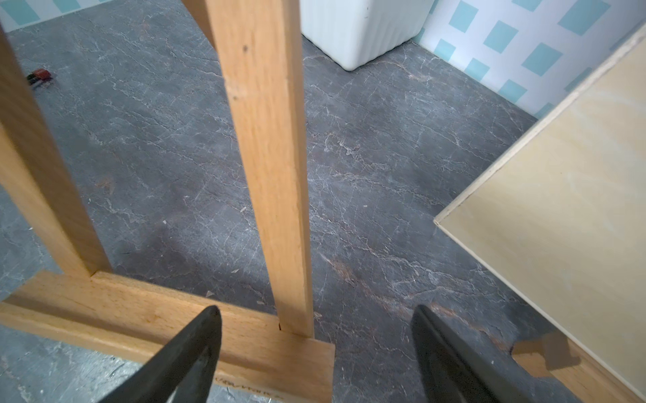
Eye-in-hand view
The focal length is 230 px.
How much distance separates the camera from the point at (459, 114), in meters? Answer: Roughly 0.342 meters.
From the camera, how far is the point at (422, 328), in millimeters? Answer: 89 millimeters.
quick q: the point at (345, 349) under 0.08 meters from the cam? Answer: no
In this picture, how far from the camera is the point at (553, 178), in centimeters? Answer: 13.2 centimeters, roughly.
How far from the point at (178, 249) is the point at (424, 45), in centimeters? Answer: Around 48.7 centimeters.
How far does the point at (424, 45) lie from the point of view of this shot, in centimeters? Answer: The point at (424, 45) sits about 41.1 centimeters away.
